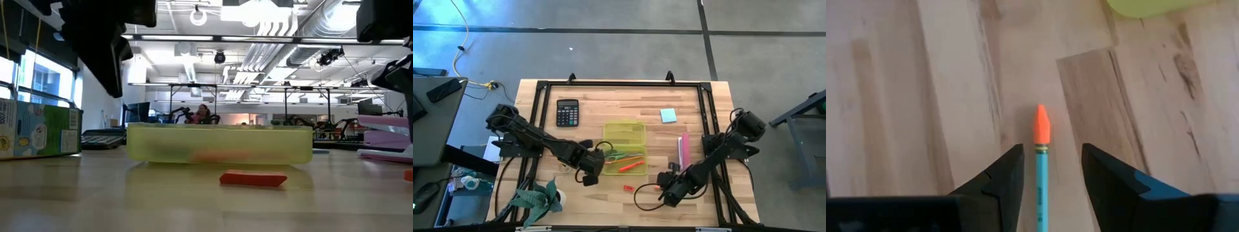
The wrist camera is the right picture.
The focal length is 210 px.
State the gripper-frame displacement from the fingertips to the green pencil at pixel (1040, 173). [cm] 0.8 cm to the left, then 2.4 cm down, then 1.5 cm forward
